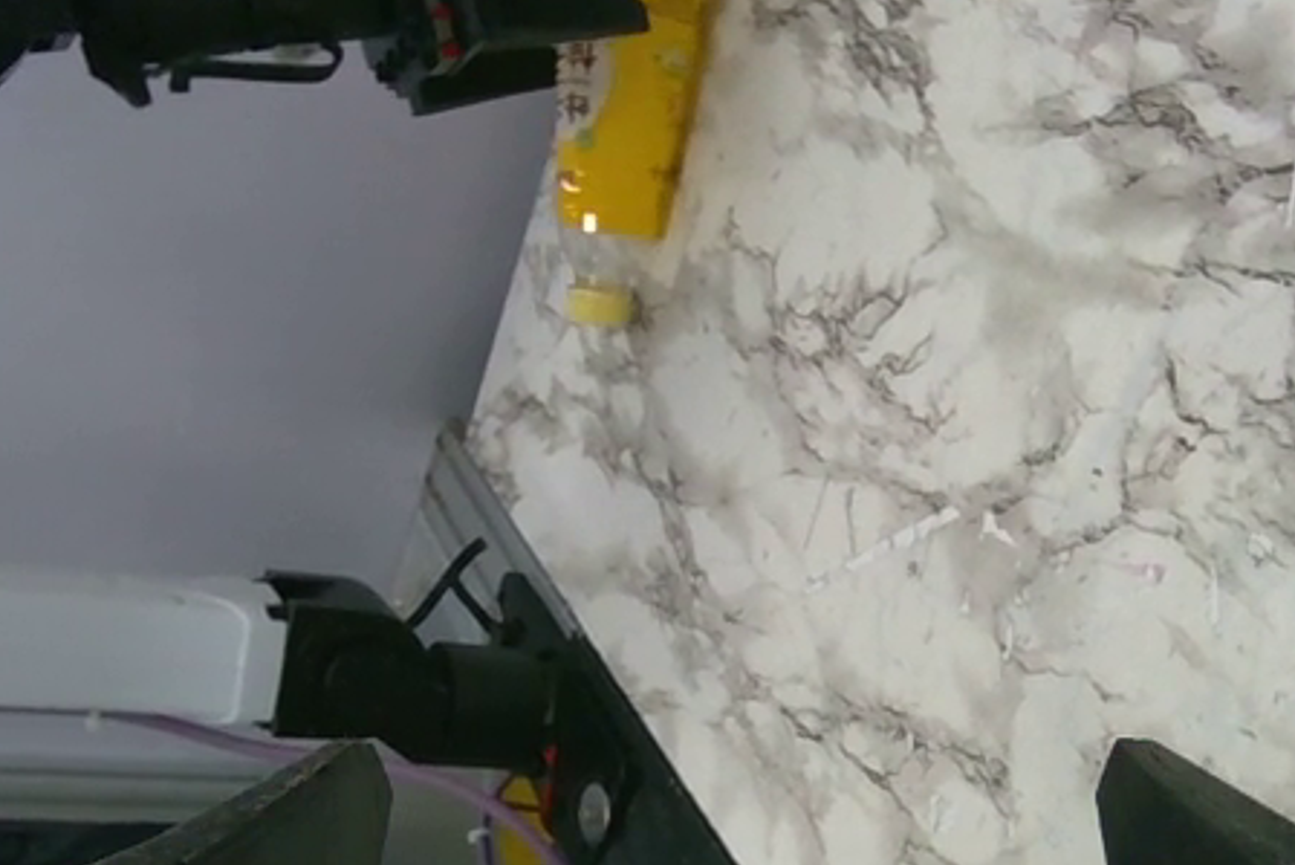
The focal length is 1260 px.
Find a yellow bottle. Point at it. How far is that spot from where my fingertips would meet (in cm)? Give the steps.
Where the fingertips would meet: at (734, 762), depth ≈ 14.9 cm
Yellow bottle: at (625, 79), depth ≈ 58.8 cm
Forward = object depth - fingertip depth = 58.8 - 14.9 = 43.9 cm
Right of the fingertips ≈ -7.2 cm
Down from the fingertips ≈ -26.6 cm
Total distance = √(forward² + right² + down²) = √(43.9² + (-7.2)² + (-26.6)²) = 51.8 cm
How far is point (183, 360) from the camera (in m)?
0.761
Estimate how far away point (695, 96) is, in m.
0.603
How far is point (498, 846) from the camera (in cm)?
68.0
